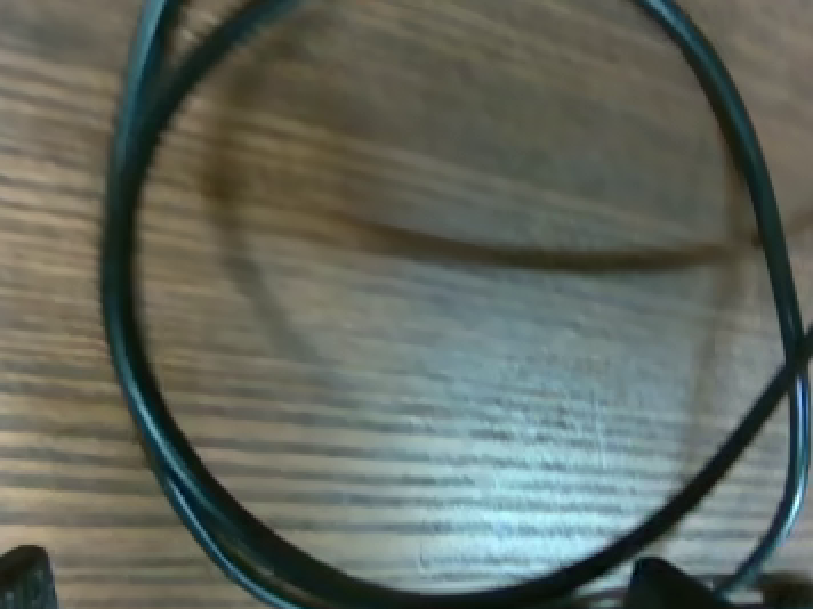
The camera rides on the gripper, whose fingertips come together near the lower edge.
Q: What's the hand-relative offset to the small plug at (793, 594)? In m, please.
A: 0.116 m to the right, 0.073 m down and 0.070 m forward
